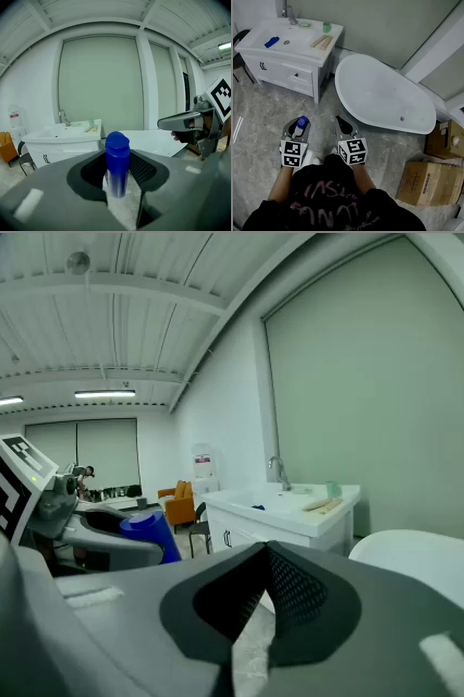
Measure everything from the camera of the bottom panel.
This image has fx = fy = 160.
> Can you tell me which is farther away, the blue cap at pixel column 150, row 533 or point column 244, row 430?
point column 244, row 430
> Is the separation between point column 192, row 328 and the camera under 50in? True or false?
false
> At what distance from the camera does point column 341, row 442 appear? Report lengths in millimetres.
901mm
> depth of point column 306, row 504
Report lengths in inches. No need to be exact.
31in
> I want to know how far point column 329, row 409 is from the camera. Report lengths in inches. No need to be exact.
38in
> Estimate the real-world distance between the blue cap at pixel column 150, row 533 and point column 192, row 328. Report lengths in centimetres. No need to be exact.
280cm
